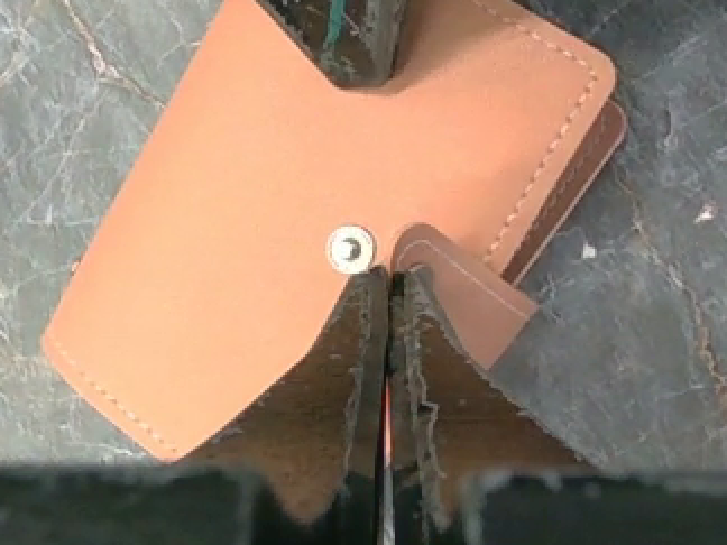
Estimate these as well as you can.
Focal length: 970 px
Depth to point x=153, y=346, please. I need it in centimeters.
18.4 centimeters
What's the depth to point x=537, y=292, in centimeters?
19.9 centimeters
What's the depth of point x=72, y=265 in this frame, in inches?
8.5 inches
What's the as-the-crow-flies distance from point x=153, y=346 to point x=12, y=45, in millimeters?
77 millimeters
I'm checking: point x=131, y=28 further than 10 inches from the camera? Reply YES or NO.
NO
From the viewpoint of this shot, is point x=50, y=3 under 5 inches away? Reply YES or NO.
NO
